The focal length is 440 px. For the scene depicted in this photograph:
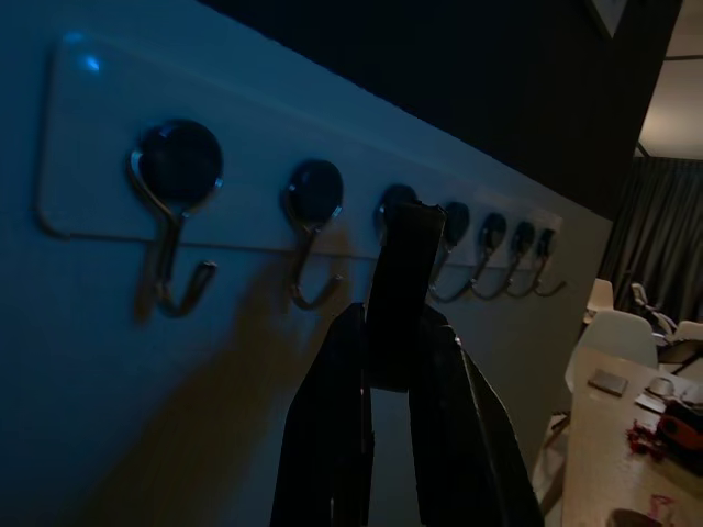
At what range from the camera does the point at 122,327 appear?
0.11m

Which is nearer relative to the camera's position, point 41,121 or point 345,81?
point 41,121

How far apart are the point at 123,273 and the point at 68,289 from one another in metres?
0.01

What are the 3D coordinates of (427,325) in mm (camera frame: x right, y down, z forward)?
(16, 13, 93)

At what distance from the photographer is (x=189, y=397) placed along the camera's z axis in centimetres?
12.8

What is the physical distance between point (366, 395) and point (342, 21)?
0.387ft

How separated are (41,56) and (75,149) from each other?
0.058ft

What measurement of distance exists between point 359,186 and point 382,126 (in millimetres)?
26

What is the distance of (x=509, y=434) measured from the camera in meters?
0.07

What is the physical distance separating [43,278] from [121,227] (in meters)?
0.02

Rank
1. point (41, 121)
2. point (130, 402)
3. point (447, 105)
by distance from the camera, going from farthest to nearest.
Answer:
point (447, 105), point (130, 402), point (41, 121)

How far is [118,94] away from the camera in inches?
3.61

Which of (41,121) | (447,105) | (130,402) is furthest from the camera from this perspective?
(447,105)

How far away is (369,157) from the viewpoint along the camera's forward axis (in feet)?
0.51

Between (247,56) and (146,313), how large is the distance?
71 mm

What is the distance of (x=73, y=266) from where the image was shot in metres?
0.10

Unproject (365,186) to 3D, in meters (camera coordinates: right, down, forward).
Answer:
(0.005, -0.028, 0.154)

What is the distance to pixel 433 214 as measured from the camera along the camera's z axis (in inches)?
3.90

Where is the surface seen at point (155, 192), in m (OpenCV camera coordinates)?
(-0.044, -0.017, 0.100)

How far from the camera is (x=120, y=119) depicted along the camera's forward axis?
0.09 meters

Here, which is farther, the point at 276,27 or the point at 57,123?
the point at 276,27

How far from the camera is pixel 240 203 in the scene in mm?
116
